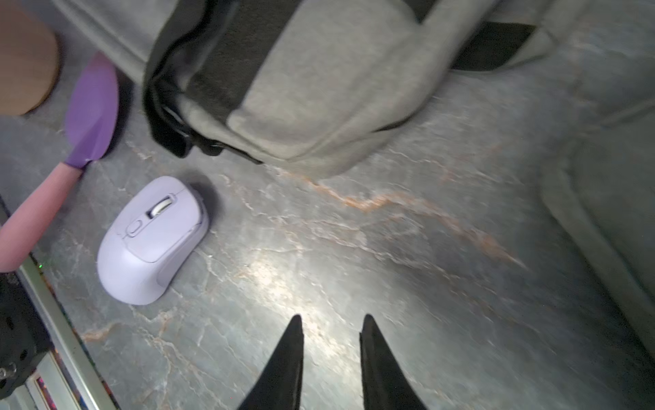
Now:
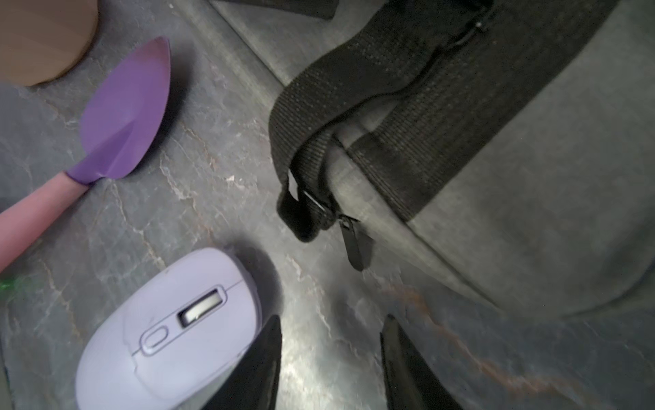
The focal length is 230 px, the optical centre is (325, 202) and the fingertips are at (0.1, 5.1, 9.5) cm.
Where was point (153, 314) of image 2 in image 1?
[131, 216]
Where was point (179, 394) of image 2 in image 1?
[158, 258]
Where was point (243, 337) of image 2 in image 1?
[191, 219]
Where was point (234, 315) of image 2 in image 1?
[182, 208]
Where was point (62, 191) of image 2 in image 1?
[65, 175]
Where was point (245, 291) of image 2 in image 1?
[188, 194]
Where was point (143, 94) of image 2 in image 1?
[102, 94]
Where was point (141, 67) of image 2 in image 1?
[96, 75]
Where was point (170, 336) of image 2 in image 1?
[143, 224]
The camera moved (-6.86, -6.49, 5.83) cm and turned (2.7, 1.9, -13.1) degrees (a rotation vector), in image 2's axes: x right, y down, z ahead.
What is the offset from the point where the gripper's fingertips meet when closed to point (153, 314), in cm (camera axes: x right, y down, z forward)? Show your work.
In image 1: (131, 216)
Lens distortion: small
With the camera's turn undone = (131, 216) rotated by (-2.7, -1.9, 13.1) degrees = (118, 181)
Parallax in y = 181 - 314 = -133 px
Pixels from centre = 181 - 202 = -21 px
Depth = (focal length * move down - pixels from centre * move ahead) / parallax = (230 * (-6.49) - (-21) * 5.83) / (-133) = (-1492.7 - (-122.43)) / (-133) = -1370.27 / (-133) = 10.3 cm
Right of the camera ~ -7.8 cm
Down from the camera ~ 4.7 cm
From the fingertips = (right, down, depth) - fingertips = (-7.8, 4.7, 10.3) - (0.1, 5.1, 9.5) = (-7.9, -0.4, 0.8) cm
Between the fingers? no
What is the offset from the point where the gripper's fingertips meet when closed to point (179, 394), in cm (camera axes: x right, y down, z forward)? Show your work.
In image 1: (158, 258)
Lens distortion: small
With the camera's turn undone = (158, 258) rotated by (-2.7, -1.9, 13.1) degrees = (135, 229)
Parallax in y = 229 - 394 = -165 px
Pixels from centre = 229 - 202 = 27 px
Depth = (focal length * move down - pixels from centre * move ahead) / parallax = (230 * (-6.49) - 27 * 5.83) / (-165) = (-1492.7 - 157.41) / (-165) = -1650.11 / (-165) = 10.0 cm
Right of the camera ~ -6.4 cm
Down from the camera ~ 7.8 cm
From the fingertips = (right, down, depth) - fingertips = (-6.4, 7.8, 10.0) - (0.1, 5.1, 9.5) = (-6.5, 2.7, 0.5) cm
Between the fingers? no
